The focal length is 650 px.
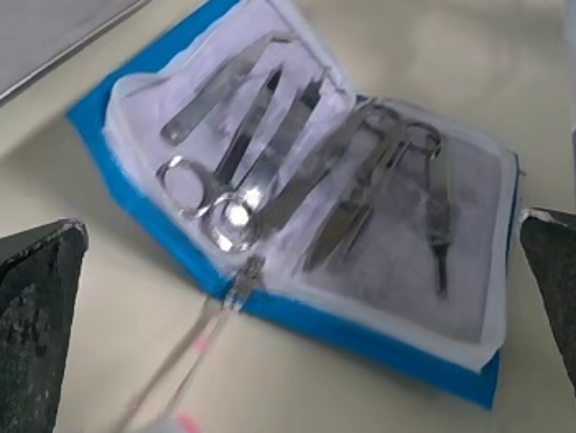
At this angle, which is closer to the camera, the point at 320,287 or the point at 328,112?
the point at 320,287

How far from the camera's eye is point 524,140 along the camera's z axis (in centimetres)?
36.0

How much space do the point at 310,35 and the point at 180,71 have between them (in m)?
0.094

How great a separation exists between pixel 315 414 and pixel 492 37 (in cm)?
34.4

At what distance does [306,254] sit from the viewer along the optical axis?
251mm

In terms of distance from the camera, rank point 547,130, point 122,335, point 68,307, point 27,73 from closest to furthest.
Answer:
point 68,307, point 122,335, point 27,73, point 547,130

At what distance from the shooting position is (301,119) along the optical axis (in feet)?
0.979

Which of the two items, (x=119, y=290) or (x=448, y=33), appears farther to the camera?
(x=448, y=33)

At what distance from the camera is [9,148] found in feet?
0.818

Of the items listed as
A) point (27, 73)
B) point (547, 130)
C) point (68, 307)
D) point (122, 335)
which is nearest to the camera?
point (68, 307)

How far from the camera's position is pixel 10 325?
0.236 feet

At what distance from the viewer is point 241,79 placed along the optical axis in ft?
0.910

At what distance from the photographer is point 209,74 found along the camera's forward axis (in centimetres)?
26.5

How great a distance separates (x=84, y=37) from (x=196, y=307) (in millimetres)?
164

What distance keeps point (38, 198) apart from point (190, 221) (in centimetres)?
5.9

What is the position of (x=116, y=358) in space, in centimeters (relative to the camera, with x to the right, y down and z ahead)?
(-5.3, 4.4, 20.1)

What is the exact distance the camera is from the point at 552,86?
0.423 m

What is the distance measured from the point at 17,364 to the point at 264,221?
0.182 m

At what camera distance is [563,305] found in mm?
96

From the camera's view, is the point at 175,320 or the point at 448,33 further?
the point at 448,33

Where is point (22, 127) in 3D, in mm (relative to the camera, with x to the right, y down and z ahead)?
(-110, -37, 260)

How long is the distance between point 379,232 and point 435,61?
180 millimetres

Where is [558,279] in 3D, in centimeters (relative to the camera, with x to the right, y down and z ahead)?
(3.9, 0.9, 9.7)
